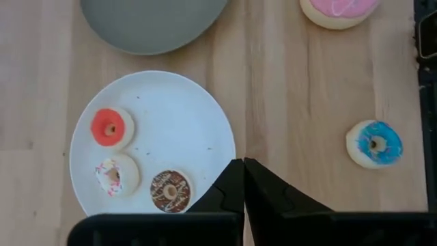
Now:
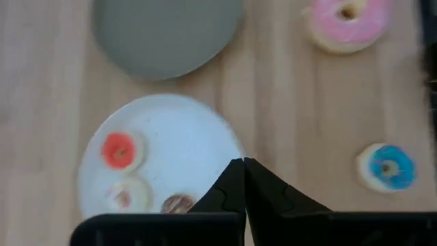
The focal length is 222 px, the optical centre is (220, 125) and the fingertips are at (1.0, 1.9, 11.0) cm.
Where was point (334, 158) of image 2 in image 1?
[324, 135]
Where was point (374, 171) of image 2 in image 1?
[363, 147]
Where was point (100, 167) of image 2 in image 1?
[89, 144]
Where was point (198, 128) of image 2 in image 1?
[188, 106]
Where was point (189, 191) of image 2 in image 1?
[179, 168]
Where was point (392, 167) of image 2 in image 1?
[381, 143]
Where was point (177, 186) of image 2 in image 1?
[167, 162]
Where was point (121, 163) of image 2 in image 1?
[111, 140]
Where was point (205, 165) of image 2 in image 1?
[195, 142]
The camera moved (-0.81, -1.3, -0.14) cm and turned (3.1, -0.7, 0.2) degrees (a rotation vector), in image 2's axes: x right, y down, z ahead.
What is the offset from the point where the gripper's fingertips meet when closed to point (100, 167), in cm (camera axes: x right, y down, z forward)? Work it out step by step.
Match in image 1: (89, 144)
Lens distortion: small
With the camera's turn undone = (89, 144) rotated by (-3.1, 0.7, -0.2) degrees = (92, 156)
Disparity in y = 156 - 167 = -11 px
Pixels from centre = 156 - 125 = 31 px
Depth = (focal length · move down - pixels from centre · move ahead) / disparity = (222 · (-1.3) - 31 · (-0.14)) / (-11) = (-288.6 - (-4.34)) / (-11) = -284.26 / (-11) = 25.8 cm
Right of the camera ≈ -14.1 cm
Down from the camera ≈ 4.9 cm
Offset = (right, down, depth) - fingertips = (-14.1, 4.9, 25.8) - (1.0, 1.9, 11.0) = (-15.1, 3.0, 14.8) cm
Between the fingers? no
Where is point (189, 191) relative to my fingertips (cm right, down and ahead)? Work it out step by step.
Match in image 1: (179, 168)
Lens distortion: small, but the point shifts too little to triangulate reliably
Depth ≈ 25.1 cm
Right of the camera = (x - centre x) · depth / focal length = (189 - 220) · 25.1 / 222 = -3.5 cm
Down from the camera = (y - centre y) · depth / focal length = (191 - 125) · 25.1 / 222 = 7.5 cm
Offset = (right, down, depth) - fingertips = (-3.5, 7.5, 25.1) - (1.0, 1.9, 11.0) = (-4.5, 5.6, 14.1) cm
Between the fingers? no
